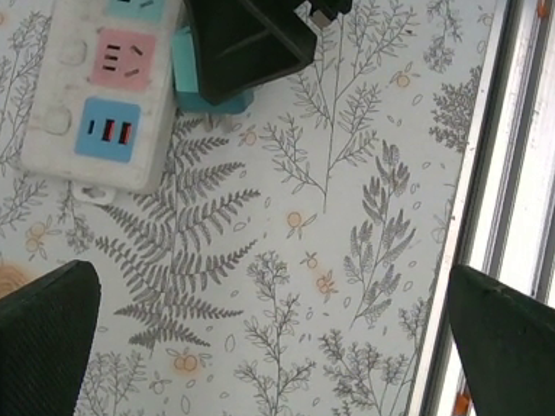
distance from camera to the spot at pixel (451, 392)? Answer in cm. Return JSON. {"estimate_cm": 33.2}
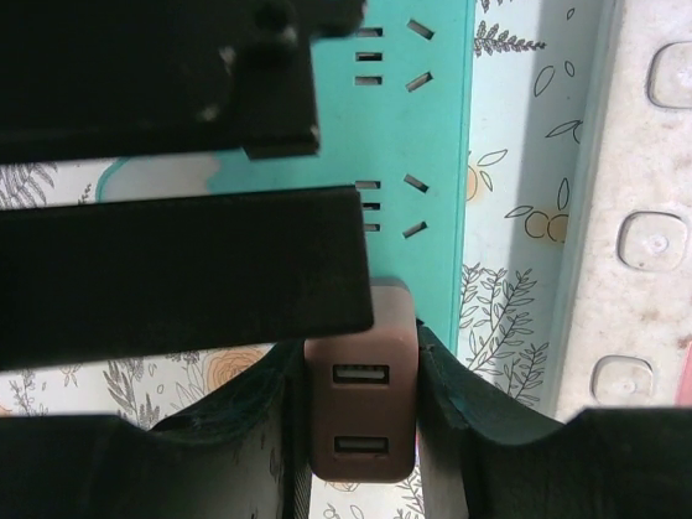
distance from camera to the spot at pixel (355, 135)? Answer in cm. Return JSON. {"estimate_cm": 14.1}
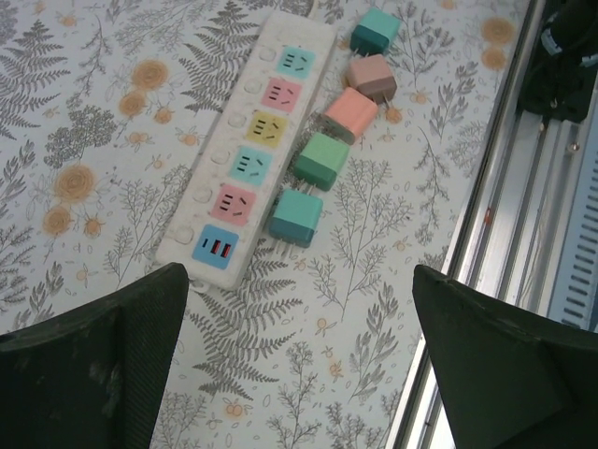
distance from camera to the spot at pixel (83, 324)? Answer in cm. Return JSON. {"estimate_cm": 8.4}
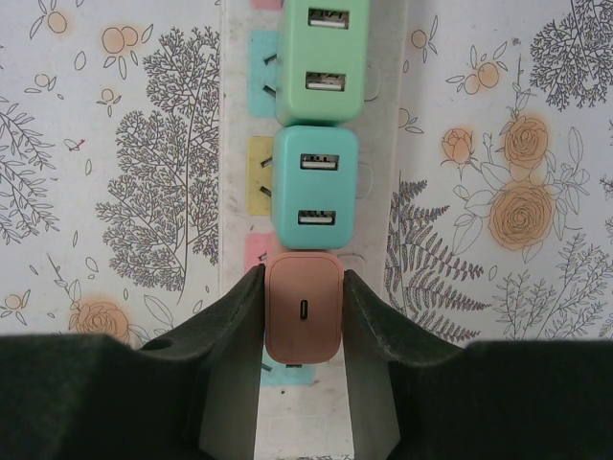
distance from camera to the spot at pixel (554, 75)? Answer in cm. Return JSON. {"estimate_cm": 20.1}
